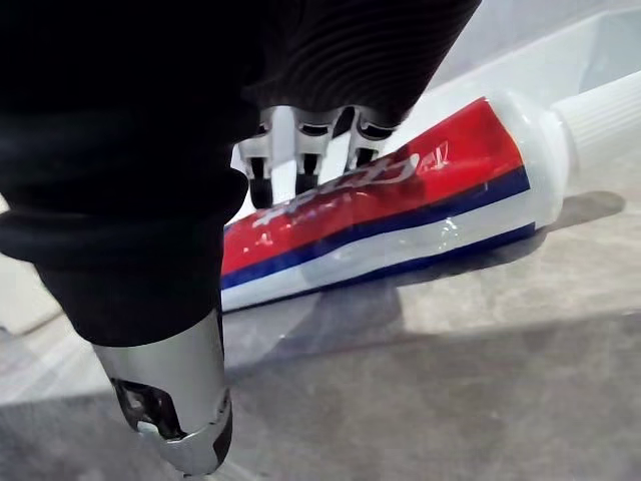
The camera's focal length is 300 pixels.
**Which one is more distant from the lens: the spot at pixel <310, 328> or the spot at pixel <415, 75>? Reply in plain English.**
Of the spot at pixel <310, 328> and the spot at pixel <415, 75>, the one with the larger depth is the spot at pixel <310, 328>.

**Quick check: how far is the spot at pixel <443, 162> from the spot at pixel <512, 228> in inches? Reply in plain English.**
The spot at pixel <443, 162> and the spot at pixel <512, 228> sit about 1.3 inches from each other.

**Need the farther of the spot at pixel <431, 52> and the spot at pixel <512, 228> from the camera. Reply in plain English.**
Of the spot at pixel <431, 52> and the spot at pixel <512, 228>, the one with the larger depth is the spot at pixel <512, 228>.

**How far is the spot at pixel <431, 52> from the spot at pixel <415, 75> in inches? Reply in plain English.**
Between the spot at pixel <431, 52> and the spot at pixel <415, 75>, the distance is 0.2 inches.

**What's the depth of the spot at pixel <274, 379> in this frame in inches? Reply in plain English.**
The spot at pixel <274, 379> lies at roughly 4.2 inches from the camera.

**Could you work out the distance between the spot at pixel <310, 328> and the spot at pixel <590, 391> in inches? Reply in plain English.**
Going straight from the spot at pixel <310, 328> to the spot at pixel <590, 391> covers 3.0 inches.

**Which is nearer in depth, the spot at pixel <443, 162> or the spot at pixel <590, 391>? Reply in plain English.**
The spot at pixel <443, 162> and the spot at pixel <590, 391> differ in depth, and the closer of them is the spot at pixel <590, 391>.

